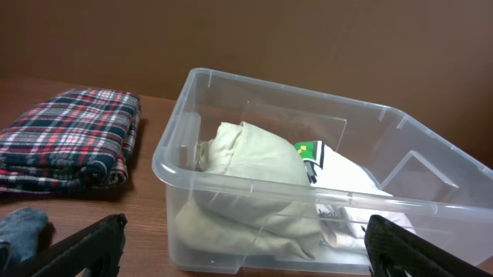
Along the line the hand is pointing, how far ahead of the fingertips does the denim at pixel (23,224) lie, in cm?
9.4 cm
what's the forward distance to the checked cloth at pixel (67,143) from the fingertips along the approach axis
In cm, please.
19.1 cm
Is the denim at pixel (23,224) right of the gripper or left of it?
left
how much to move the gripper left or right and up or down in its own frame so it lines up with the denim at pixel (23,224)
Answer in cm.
left by 20.0 cm / down by 9.4 cm
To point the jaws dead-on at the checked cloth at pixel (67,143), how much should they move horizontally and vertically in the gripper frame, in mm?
left by 214 mm / down by 63 mm
